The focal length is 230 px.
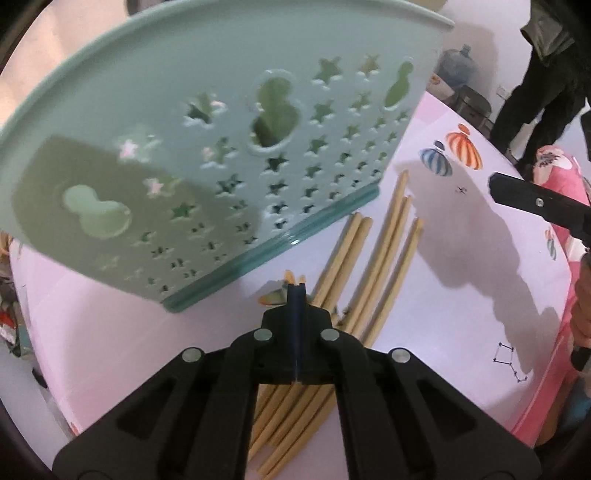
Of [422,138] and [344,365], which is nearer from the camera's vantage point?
[344,365]

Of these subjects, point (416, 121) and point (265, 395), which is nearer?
point (265, 395)

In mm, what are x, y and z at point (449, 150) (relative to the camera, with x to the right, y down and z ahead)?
(192, -107, 223)

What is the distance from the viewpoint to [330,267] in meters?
0.161

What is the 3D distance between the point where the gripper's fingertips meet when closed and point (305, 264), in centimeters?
3.9

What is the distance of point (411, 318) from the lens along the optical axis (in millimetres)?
152

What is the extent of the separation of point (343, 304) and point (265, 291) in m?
0.056

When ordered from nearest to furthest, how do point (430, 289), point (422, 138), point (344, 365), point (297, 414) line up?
point (344, 365), point (297, 414), point (430, 289), point (422, 138)

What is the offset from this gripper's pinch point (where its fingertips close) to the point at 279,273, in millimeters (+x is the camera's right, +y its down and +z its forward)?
(-13, -8, 32)

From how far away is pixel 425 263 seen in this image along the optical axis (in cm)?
16.9

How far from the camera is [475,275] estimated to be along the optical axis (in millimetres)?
165

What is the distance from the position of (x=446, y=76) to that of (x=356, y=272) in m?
1.833

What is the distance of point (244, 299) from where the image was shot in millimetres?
155

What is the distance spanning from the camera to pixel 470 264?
6.62 inches

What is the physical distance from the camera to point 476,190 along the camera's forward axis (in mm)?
194

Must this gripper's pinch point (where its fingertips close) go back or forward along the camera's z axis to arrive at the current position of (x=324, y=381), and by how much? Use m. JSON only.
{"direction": "back", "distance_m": 0.067}

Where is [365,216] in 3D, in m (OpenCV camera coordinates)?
(0.057, -0.016, 0.182)

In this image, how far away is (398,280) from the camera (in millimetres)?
157

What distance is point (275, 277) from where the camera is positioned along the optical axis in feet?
0.530

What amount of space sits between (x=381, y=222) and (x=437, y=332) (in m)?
0.106

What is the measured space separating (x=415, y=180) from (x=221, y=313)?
211mm

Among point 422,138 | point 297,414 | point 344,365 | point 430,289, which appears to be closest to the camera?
point 344,365

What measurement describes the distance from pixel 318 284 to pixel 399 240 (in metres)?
0.074

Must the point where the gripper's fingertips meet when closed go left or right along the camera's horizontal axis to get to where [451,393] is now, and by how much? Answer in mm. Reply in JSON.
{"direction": "right", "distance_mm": 44}

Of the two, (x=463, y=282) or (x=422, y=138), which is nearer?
(x=463, y=282)

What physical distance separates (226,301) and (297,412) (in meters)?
0.096

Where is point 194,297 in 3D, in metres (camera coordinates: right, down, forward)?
(-0.072, 0.043, 0.144)
